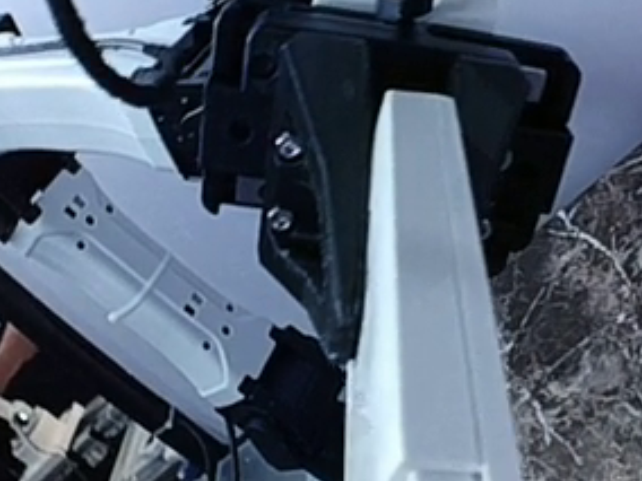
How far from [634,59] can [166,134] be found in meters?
0.495

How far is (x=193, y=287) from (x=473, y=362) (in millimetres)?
453

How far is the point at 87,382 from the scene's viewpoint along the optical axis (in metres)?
0.824

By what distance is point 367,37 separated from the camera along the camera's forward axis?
7.22 inches

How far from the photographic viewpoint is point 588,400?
485 millimetres

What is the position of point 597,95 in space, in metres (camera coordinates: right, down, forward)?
(0.256, -0.135, 0.680)

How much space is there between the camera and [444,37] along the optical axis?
198mm

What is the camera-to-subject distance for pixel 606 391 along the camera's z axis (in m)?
0.477

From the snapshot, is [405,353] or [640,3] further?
[640,3]

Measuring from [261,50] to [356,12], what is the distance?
33mm

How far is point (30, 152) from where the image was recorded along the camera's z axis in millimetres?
488

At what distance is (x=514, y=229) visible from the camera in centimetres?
22.6

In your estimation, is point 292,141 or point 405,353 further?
point 292,141

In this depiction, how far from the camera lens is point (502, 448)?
8.8 centimetres

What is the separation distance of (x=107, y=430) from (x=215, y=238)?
69.0 centimetres

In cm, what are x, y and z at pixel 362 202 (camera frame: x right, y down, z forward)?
(0.8, -0.8, 15.3)

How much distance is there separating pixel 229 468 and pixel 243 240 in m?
0.275

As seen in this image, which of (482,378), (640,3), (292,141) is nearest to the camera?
(482,378)

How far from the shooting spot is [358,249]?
147 millimetres

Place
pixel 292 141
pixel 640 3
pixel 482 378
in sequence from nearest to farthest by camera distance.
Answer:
pixel 482 378 < pixel 292 141 < pixel 640 3

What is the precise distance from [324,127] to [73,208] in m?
0.385

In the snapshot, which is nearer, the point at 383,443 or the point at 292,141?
the point at 383,443

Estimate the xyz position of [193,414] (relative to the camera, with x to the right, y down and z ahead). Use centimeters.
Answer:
(-14.8, 19.6, 86.3)
